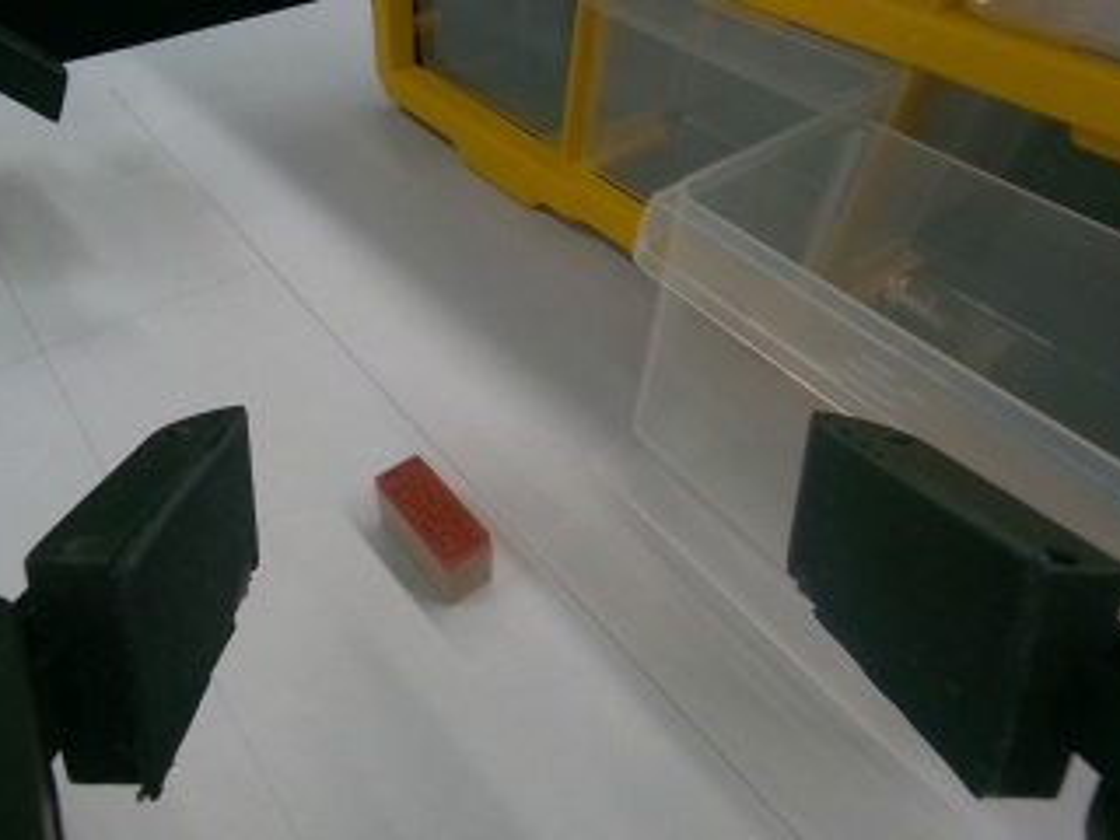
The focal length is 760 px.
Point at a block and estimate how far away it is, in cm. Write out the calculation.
Location: (432, 526)
Edges: (385, 469), (482, 584)
Size in the image = sqrt((482 - 385)^2 + (584 - 469)^2) = 150 px
True size ≈ 4.1 cm
Depth = focal length * true size / size in the image = 760 * 4.1 / 150 = 20.8 cm
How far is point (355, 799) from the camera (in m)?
0.18
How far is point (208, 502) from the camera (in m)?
0.08
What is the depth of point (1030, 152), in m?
0.19
